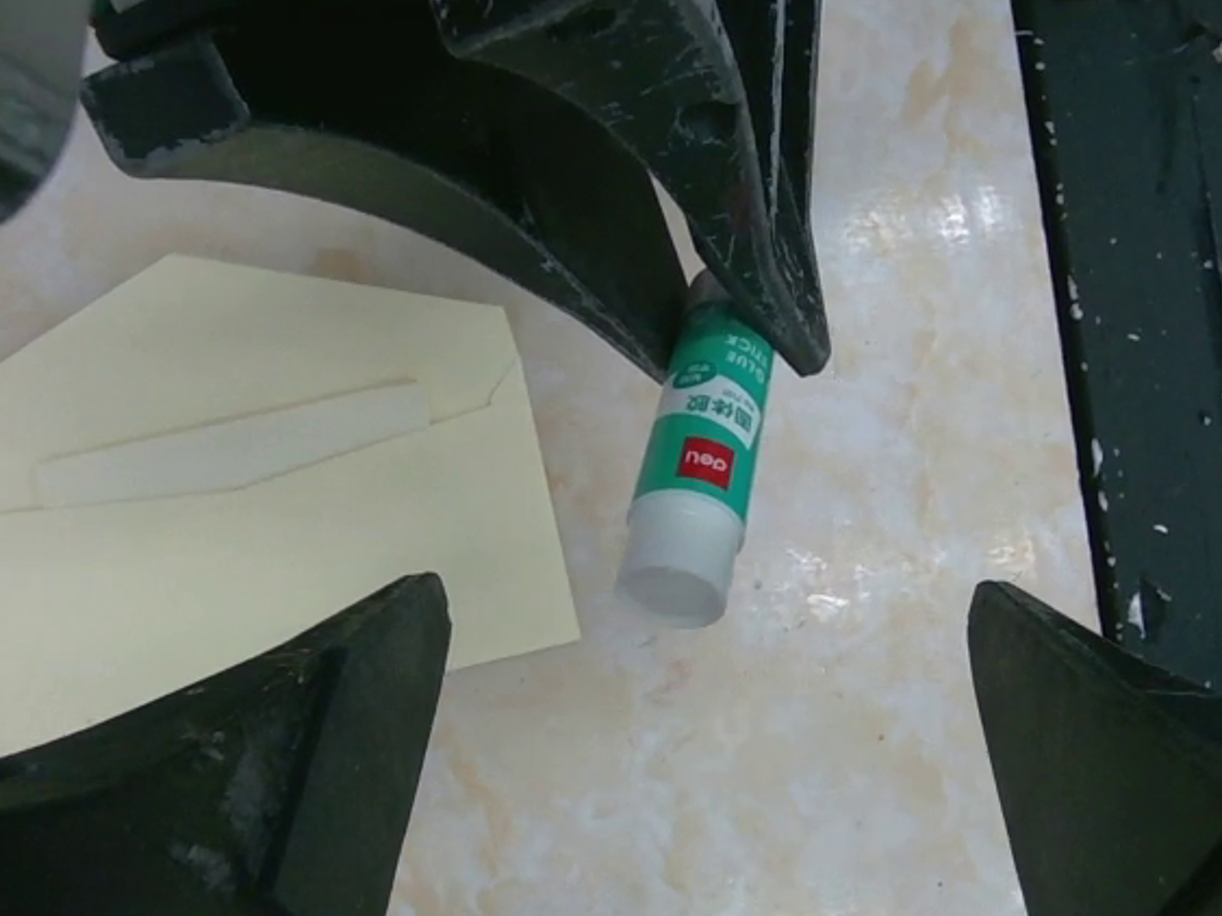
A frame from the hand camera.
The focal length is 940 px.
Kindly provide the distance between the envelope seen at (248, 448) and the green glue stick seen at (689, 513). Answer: 26.0 centimeters.
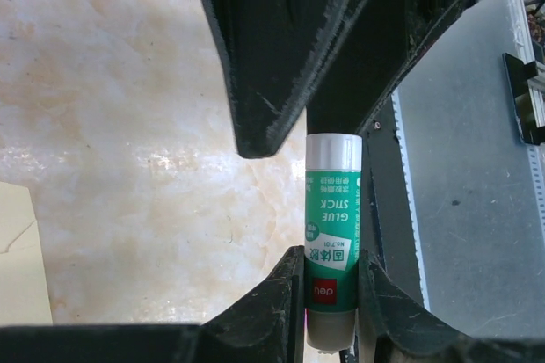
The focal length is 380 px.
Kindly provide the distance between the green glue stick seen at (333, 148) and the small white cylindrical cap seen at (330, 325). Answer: 5.9 centimeters.
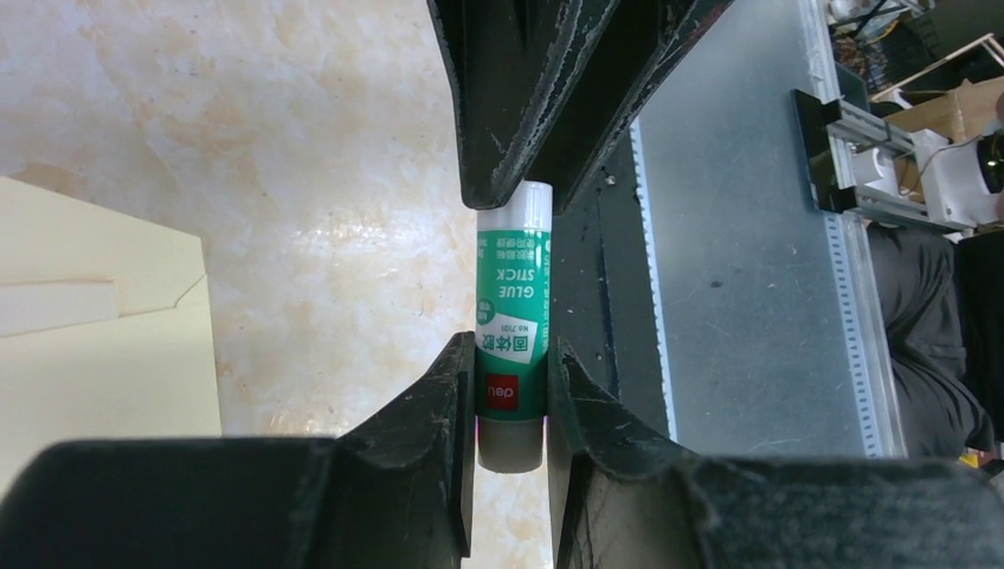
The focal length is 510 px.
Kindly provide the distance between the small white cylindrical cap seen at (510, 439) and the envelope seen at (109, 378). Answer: 21.2 centimeters.
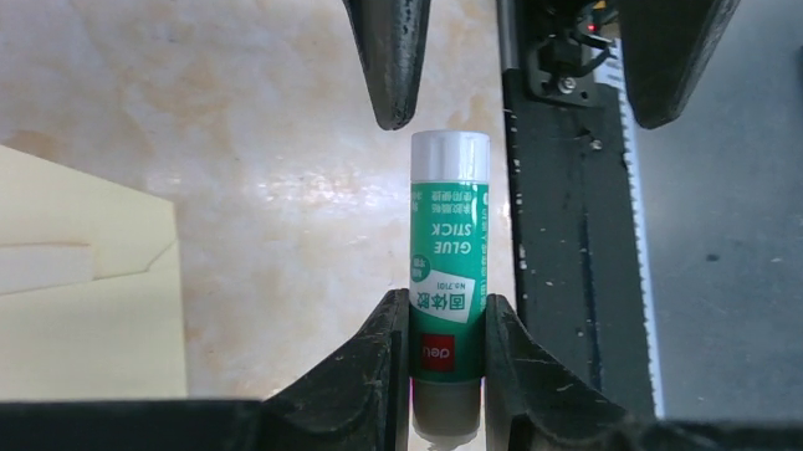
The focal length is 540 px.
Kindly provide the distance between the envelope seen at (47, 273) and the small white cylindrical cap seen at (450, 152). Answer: 22.4 centimeters.
